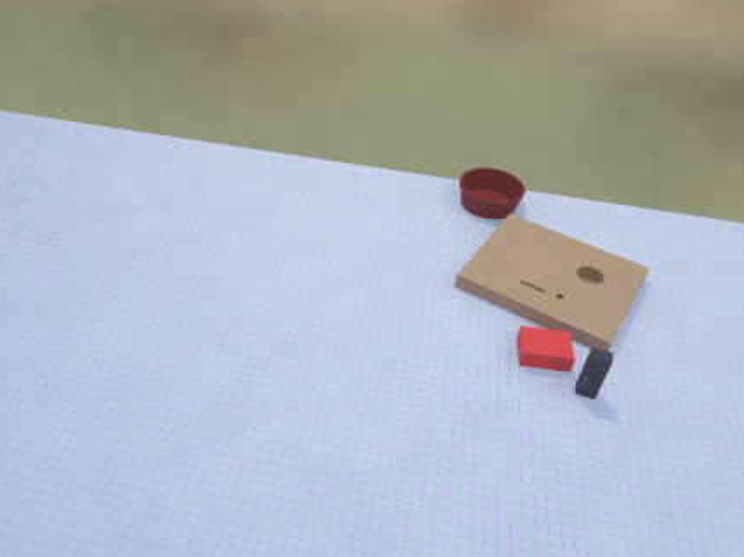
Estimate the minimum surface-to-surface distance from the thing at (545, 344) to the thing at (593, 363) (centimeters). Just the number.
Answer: 1.4
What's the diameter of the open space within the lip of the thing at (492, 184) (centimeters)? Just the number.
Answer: 7.8
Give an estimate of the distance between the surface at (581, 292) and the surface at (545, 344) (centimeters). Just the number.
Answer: 10.5
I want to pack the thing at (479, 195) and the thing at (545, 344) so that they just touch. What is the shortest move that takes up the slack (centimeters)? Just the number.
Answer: 20.7
